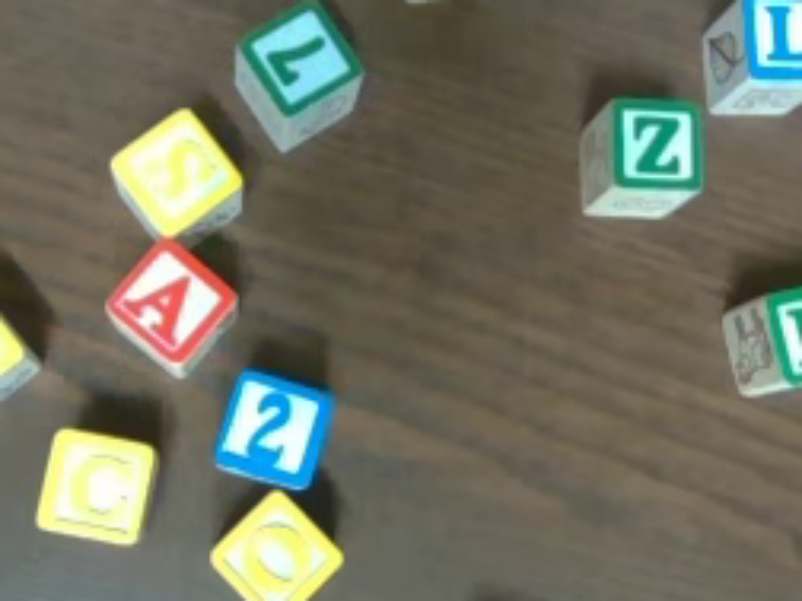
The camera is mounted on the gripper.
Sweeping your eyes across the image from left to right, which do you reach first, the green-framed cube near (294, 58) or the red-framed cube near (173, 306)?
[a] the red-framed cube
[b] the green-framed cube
[a]
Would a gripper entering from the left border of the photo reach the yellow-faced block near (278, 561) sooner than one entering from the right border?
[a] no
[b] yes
[b]
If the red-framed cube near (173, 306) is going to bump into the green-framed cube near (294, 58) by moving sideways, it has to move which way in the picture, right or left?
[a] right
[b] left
[a]
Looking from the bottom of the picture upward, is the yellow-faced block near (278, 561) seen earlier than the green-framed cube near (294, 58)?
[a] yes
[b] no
[a]
